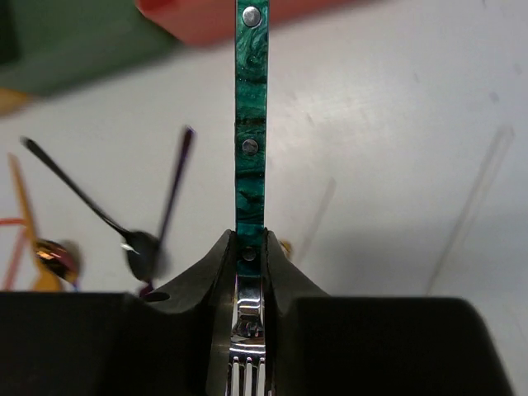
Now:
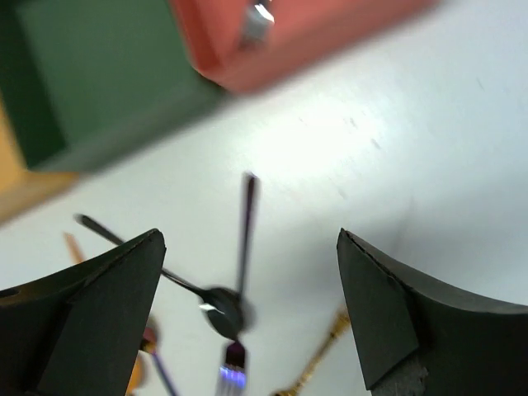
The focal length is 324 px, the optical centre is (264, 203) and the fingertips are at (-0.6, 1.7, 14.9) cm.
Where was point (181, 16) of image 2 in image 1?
out of view
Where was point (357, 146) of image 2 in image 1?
[292, 118]
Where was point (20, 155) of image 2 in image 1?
out of view
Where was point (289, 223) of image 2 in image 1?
[216, 181]
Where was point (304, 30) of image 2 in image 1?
out of view
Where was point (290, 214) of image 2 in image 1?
[219, 173]
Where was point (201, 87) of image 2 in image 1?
[146, 28]
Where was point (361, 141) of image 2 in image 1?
[297, 114]
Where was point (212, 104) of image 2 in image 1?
[164, 51]
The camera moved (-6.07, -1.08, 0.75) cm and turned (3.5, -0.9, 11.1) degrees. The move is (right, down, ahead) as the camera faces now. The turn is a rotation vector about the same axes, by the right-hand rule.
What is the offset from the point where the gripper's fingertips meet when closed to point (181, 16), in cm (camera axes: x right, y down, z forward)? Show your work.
Same point in image 1: out of view, so can't triangulate
Estimated depth ≈ 23.4 cm
Right of the camera ≈ -6.1 cm
Down from the camera ≈ -13.7 cm
Offset = (right, down, depth) - fingertips = (-6.1, -13.7, 23.4) - (-0.6, 1.7, 14.9) = (-5.5, -15.4, 8.5) cm
Would closing now pinch that exact spot? no
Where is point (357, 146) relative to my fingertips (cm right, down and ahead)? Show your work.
Same point in image 1: (292, 118)
Lens distortion: small
Without the rotation = (292, 118) rotated by (-3.5, 0.9, -11.1) degrees = (282, 134)
Shift in x = 282 - 357 = -75 px
Pixels from centre = 282 - 264 = 18 px
Depth = (focal length × move right - pixels from centre × move ahead) / shift = (324 × (-6.07) - 18 × 0.75) / (-75) = (-1966.68 - 13.5) / (-75) = -1980.18 / (-75) = 26.4 cm
Right of the camera = (x - centre x) × depth / focal length = (357 - 264) × 26.4 / 324 = 7.6 cm
Down from the camera = (y - centre y) × depth / focal length = (146 - 203) × 26.4 / 324 = -4.6 cm
Offset = (right, down, depth) - fingertips = (7.6, -4.6, 26.4) - (-0.6, 1.7, 14.9) = (8.2, -6.3, 11.5) cm
Would closing now pinch that exact spot? no
